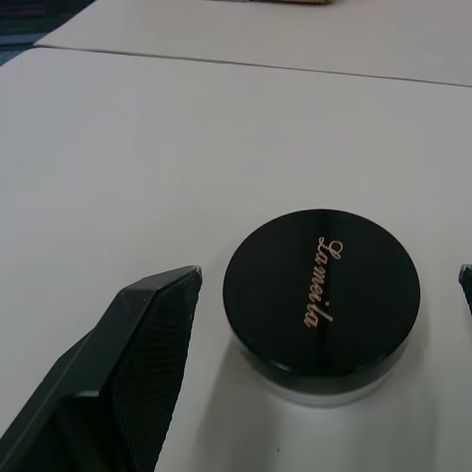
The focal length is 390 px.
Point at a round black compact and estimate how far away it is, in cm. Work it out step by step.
Position in the image: (322, 290)
Endpoints: (242, 344), (411, 260)
Size in the image = √((411 - 242)² + (344 - 260)²) = 189 px
Real size ≈ 5.1 cm
Distance from the camera = focal length × real size / size in the image = 390 × 5.1 / 189 = 10.5 cm
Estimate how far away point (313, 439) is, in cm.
10.5
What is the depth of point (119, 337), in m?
0.063
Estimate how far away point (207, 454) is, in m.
0.105
